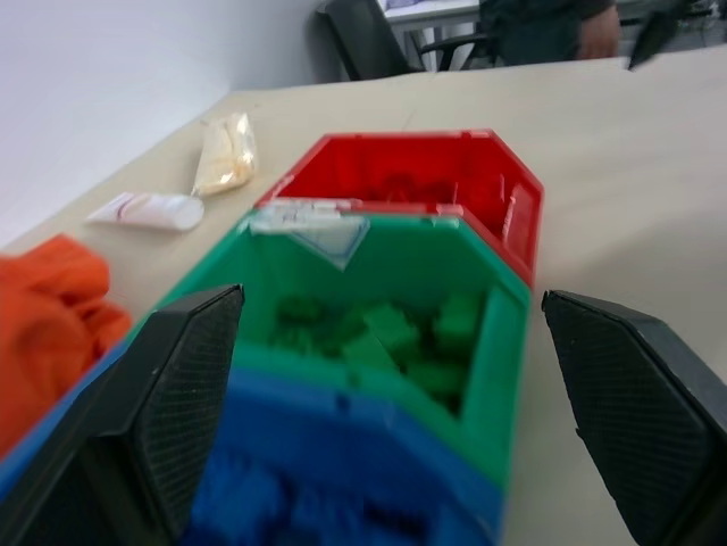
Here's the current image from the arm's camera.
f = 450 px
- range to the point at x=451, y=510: 6.5 inches
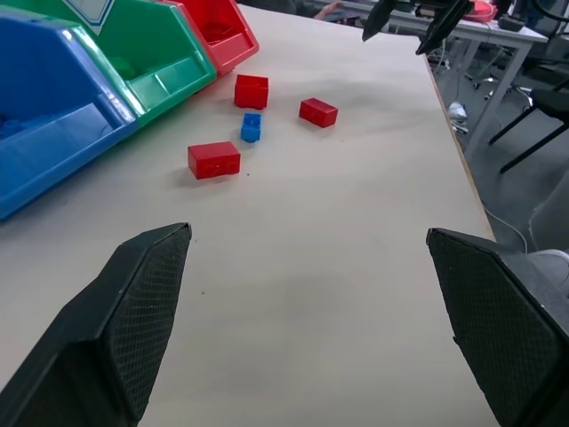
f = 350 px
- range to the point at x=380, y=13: 16.1 inches
